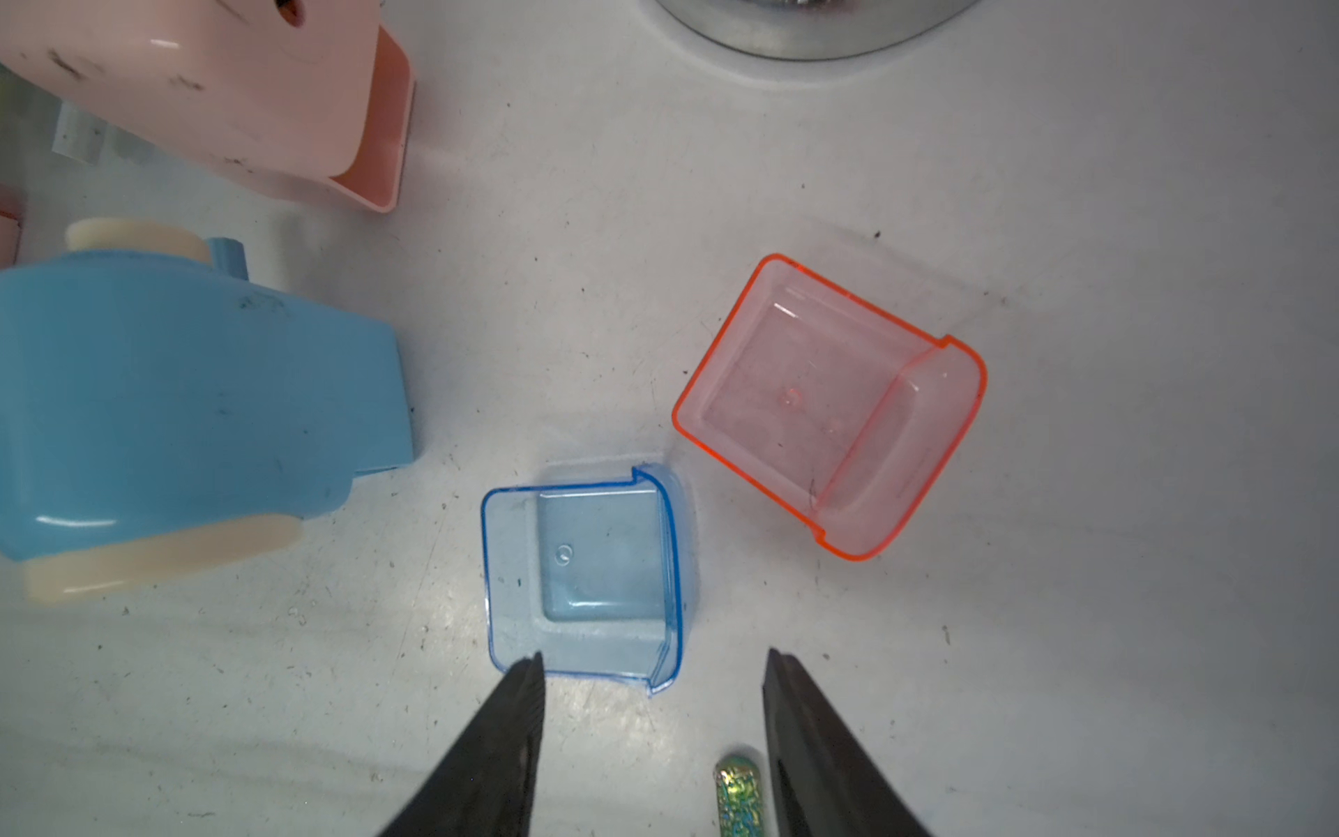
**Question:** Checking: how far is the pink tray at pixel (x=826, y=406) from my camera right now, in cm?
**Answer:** 14.8 centimeters

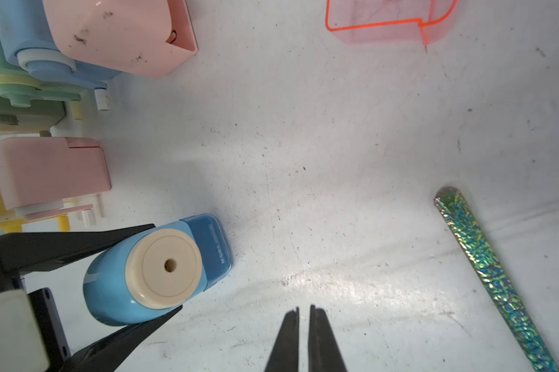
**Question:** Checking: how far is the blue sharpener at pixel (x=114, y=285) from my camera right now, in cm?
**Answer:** 14.2 centimeters

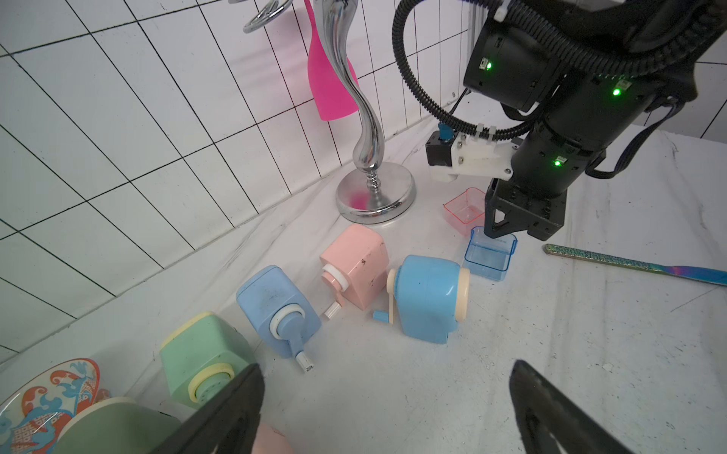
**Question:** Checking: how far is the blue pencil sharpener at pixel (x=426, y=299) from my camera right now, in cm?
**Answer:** 22.8 centimeters

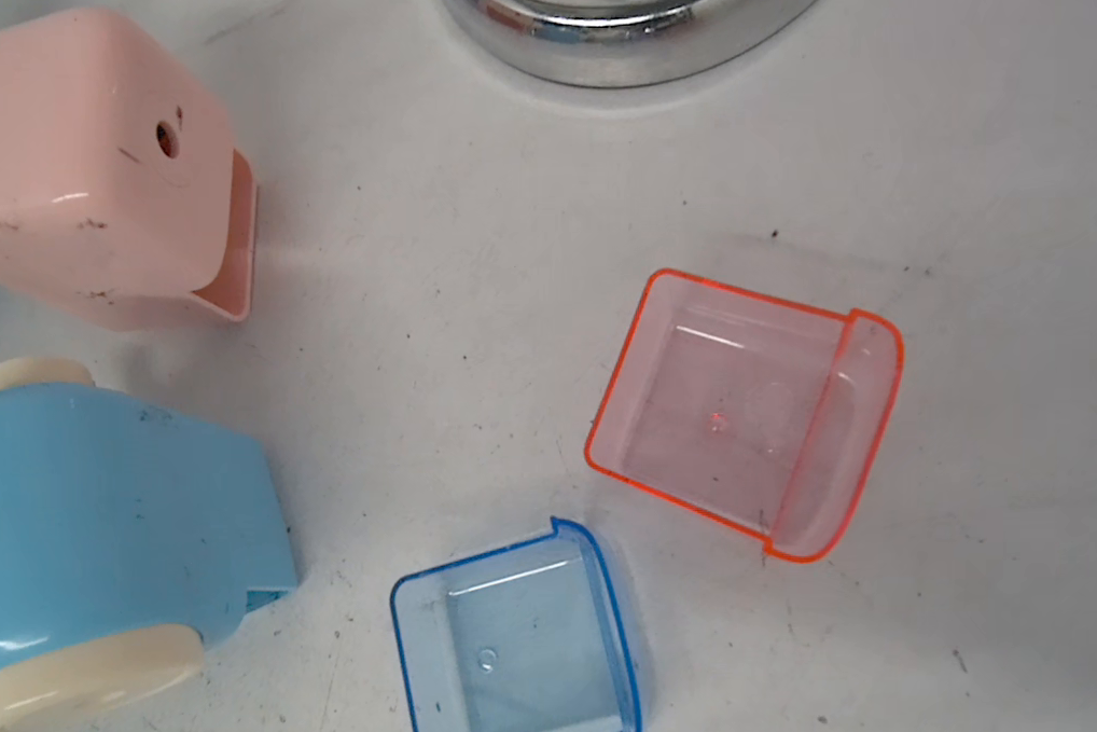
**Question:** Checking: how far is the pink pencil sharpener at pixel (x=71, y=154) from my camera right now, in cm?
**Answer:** 17.1 centimeters

